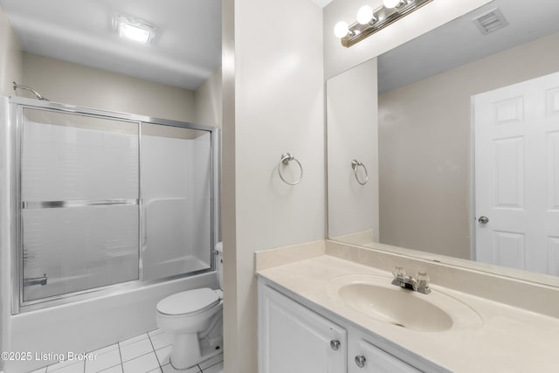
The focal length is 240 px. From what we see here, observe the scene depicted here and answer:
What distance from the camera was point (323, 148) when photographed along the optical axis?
151 cm

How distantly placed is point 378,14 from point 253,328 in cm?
167

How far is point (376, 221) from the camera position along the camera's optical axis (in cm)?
130

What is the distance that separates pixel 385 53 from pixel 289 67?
1.62 ft

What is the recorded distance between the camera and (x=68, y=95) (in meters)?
2.41

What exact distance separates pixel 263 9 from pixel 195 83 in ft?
6.42

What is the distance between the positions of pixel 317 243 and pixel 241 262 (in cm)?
49

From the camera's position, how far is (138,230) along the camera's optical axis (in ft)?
7.50

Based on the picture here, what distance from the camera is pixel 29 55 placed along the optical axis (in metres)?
2.24

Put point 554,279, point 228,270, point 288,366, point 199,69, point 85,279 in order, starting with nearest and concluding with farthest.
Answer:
point 554,279, point 288,366, point 228,270, point 85,279, point 199,69

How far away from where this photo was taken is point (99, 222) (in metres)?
2.21

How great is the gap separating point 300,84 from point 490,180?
1.01m

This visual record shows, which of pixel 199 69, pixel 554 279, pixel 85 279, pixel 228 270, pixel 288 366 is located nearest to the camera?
pixel 554 279

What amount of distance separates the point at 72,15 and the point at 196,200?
1771mm

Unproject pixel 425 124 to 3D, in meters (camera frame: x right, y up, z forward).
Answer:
(0.67, 0.29, 1.12)

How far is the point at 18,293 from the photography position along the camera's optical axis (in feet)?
5.44

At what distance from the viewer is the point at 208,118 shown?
2791mm

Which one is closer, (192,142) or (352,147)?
(352,147)

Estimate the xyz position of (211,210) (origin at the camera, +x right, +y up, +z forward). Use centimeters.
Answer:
(-70, -25, 251)

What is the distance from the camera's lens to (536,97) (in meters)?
0.83

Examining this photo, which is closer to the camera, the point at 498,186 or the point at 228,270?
the point at 498,186

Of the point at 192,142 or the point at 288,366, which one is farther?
the point at 192,142

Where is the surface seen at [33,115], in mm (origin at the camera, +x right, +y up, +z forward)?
(-1877, 540, 1860)
